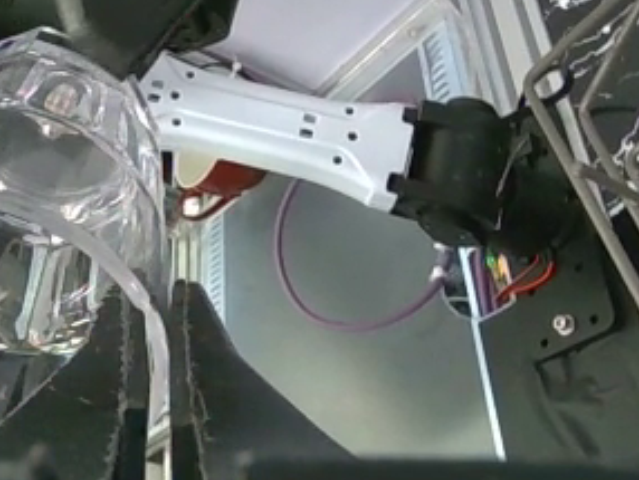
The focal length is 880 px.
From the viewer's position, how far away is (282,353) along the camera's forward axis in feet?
2.928

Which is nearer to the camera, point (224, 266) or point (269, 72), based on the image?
point (269, 72)

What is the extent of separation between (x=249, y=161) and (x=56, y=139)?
45.8 centimetres

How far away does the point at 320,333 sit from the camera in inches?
33.71

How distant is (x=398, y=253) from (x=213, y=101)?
282mm

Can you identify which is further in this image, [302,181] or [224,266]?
[224,266]

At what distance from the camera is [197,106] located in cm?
57.8

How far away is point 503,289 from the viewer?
0.692 m

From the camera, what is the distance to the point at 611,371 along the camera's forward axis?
23.79 inches

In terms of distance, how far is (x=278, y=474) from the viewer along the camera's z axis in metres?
0.042

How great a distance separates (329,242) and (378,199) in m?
0.301

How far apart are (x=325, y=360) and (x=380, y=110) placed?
0.324 meters

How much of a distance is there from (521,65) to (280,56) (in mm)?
293

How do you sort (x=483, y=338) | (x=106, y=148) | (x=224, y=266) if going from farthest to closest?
(x=224, y=266) → (x=483, y=338) → (x=106, y=148)

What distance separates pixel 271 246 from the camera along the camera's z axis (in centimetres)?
96.8

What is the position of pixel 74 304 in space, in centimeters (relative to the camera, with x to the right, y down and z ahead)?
(-4.7, 1.2, 16.3)

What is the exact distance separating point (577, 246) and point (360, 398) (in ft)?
0.779

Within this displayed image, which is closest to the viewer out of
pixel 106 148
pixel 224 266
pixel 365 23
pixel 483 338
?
pixel 106 148

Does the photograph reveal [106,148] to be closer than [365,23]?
Yes

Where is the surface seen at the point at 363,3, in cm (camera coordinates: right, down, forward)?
(4.3, -24.2, 89.7)

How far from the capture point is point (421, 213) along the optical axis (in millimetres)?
596

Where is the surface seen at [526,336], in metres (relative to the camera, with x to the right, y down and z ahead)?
(0.143, 0.067, 0.660)

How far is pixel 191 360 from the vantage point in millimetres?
103
